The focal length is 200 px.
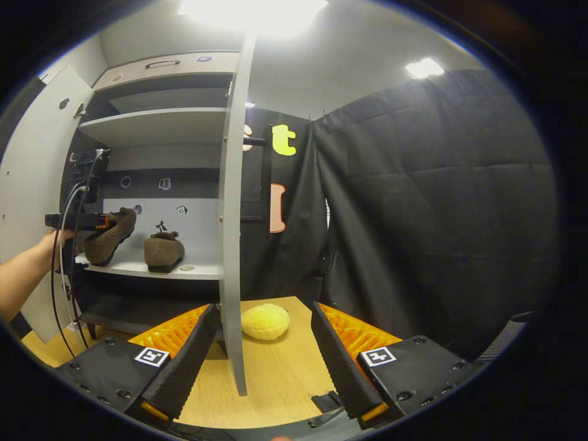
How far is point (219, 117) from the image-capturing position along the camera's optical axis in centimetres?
43.4

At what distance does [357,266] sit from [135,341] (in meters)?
0.975

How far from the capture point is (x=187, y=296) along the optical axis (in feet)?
1.809

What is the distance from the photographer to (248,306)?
939 mm

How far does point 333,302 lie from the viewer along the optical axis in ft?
3.370

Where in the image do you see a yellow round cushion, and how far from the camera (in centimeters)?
(265, 321), 59.1 centimeters

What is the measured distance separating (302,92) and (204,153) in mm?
1265

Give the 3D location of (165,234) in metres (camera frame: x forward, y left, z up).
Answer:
(0.437, 0.336, -0.042)

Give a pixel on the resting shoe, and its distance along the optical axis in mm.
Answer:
(164,251), 356 mm

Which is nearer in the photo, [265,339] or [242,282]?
[265,339]

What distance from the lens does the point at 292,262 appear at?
1163mm

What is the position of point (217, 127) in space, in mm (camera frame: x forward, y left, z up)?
(491, 217, 320)

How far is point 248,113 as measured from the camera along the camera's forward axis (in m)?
1.069

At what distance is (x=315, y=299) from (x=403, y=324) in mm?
620

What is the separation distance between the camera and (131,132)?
39.3cm

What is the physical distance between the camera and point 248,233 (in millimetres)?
1006

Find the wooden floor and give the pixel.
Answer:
(276,380)

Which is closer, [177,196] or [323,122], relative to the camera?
[177,196]

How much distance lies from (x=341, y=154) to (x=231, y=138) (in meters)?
1.001

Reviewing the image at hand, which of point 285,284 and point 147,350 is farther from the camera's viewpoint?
point 285,284
